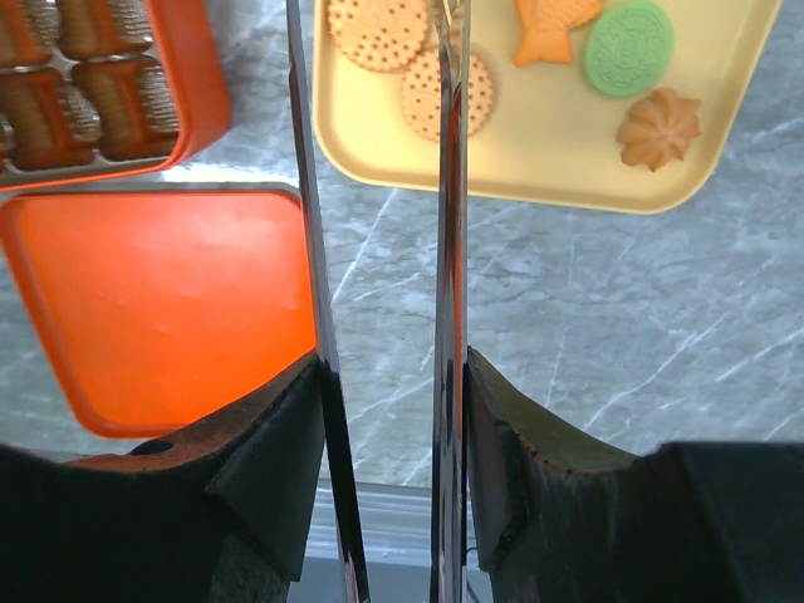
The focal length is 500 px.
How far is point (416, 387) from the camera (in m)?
0.358
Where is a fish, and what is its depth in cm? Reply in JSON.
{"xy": [543, 24], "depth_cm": 23.5}
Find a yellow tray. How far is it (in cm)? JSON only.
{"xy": [545, 147], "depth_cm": 27.5}
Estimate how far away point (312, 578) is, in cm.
45.9
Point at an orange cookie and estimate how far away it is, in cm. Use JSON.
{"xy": [381, 34], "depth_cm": 23.8}
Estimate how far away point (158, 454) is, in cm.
7.1
